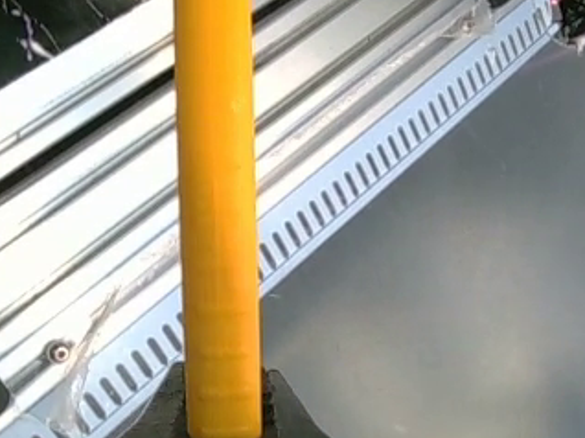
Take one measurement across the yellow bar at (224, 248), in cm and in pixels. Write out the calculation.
Physical size ≈ 1.0 cm
Edges: (182, 249), (255, 248)
Apparent size = √((255 − 182)² + (249 − 248)²) = 73 px
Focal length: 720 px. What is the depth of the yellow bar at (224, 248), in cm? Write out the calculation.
Depth = focal length × physical size ÷ apparent size = 720 × 1.0 ÷ 73 = 9.9 cm
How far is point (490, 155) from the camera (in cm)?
52.5
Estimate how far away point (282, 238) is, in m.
0.429
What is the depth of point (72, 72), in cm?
35.3
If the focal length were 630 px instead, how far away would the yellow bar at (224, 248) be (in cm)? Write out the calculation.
Depth = focal length × physical size ÷ apparent size = 630 × 1.0 ÷ 73 = 8.6 cm
